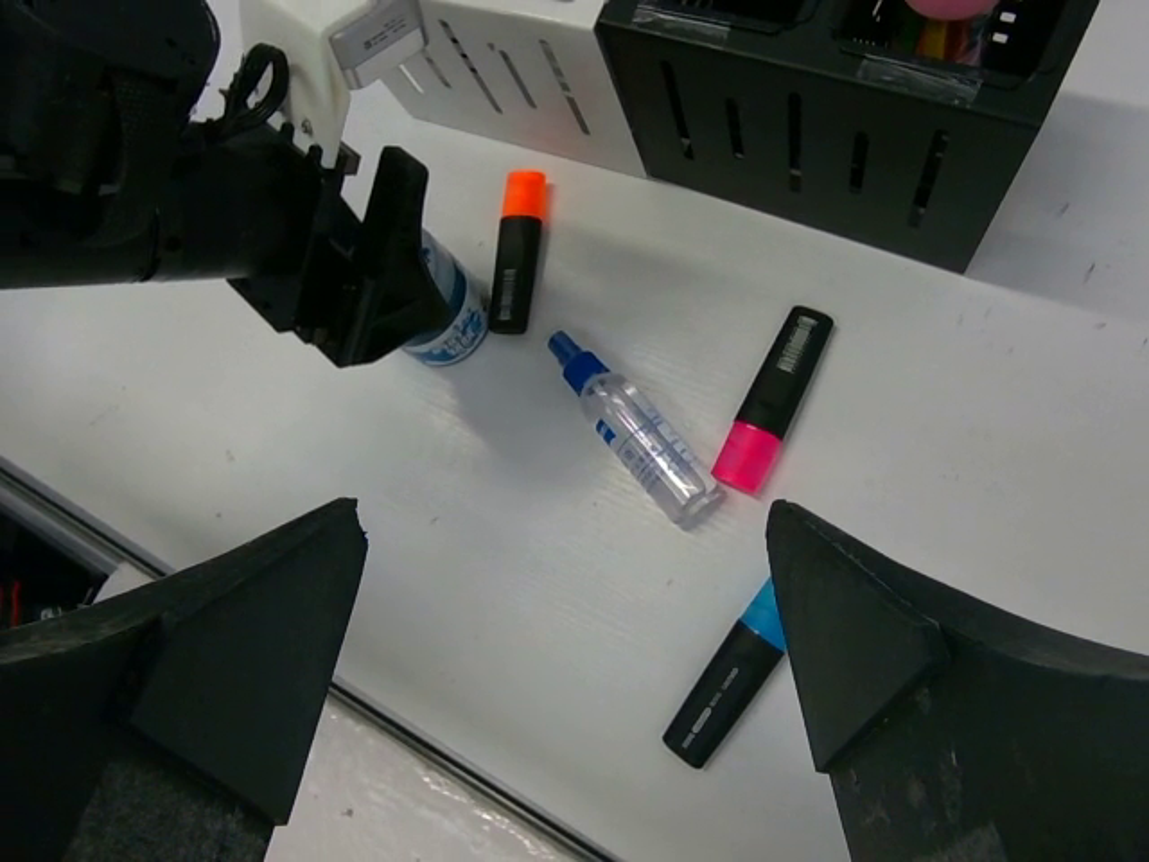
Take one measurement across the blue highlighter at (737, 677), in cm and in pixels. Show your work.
Physical size ≈ 2.7 cm
Endpoints: (711, 659), (758, 691)
Apparent size = √((758 − 711)² + (691 − 659)²) = 57 px
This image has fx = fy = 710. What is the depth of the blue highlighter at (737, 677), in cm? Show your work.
Distance from the camera = focal length × physical size / apparent size = 710 × 2.7 / 57 = 33.6 cm
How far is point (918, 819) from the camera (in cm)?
8.1
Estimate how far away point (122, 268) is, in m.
0.24
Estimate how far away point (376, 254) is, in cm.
30.1
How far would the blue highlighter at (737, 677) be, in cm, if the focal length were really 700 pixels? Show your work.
Distance from the camera = focal length × physical size / apparent size = 700 × 2.7 / 57 = 33.2 cm
